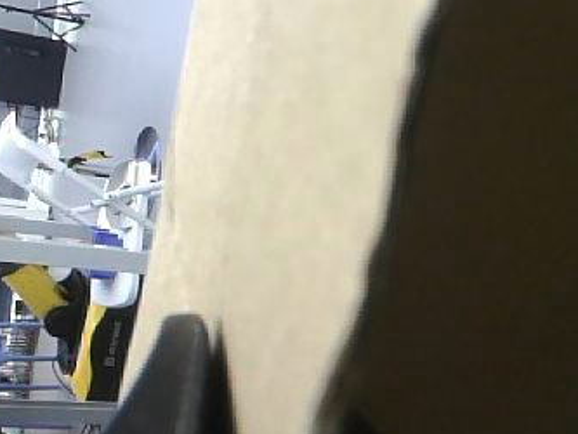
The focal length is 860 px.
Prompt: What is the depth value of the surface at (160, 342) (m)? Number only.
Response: 0.108

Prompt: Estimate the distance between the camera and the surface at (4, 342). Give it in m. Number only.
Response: 3.964

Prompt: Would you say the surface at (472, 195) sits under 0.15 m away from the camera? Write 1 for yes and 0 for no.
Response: 1

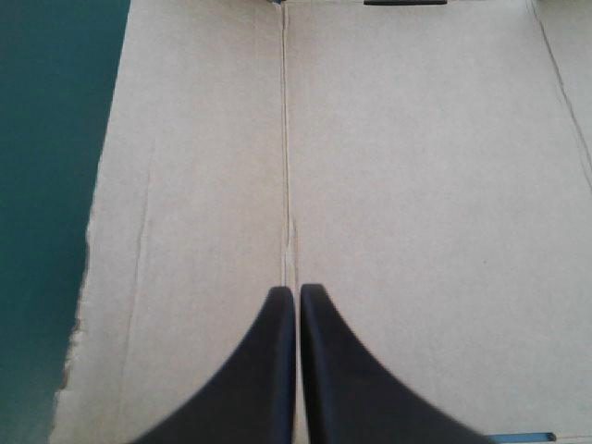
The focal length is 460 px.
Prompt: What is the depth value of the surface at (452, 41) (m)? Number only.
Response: 0.314

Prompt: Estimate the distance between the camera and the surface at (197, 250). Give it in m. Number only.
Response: 0.247

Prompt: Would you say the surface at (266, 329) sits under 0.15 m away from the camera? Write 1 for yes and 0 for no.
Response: 1

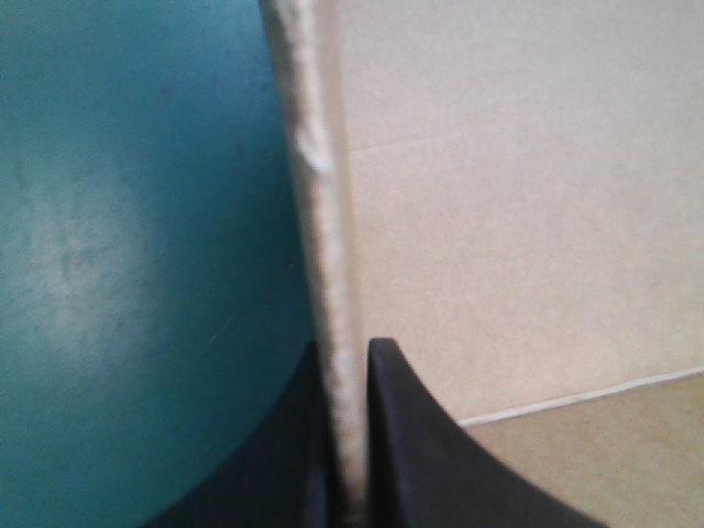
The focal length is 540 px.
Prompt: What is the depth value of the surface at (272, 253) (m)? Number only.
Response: 0.223

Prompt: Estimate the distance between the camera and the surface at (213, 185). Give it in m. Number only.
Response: 0.217

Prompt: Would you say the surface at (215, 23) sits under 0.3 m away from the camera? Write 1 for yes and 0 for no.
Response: 1

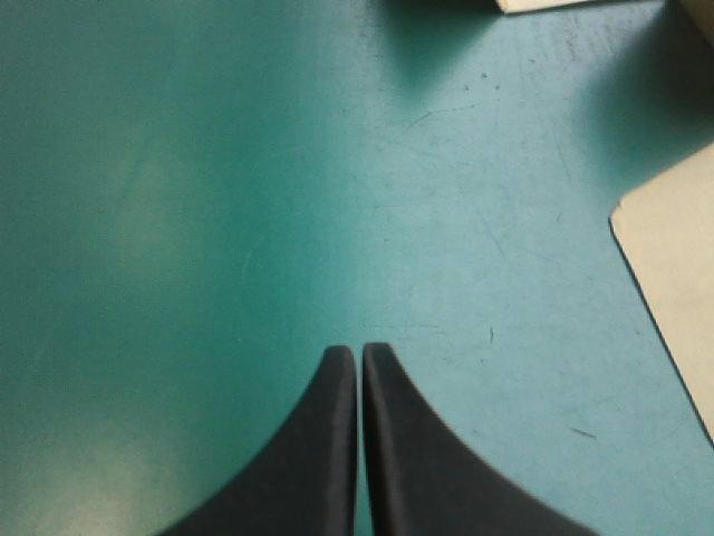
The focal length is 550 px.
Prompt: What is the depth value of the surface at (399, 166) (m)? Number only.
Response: 0.279

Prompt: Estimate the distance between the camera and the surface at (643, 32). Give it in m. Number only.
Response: 0.319

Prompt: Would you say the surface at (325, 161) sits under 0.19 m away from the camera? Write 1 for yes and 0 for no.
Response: 0

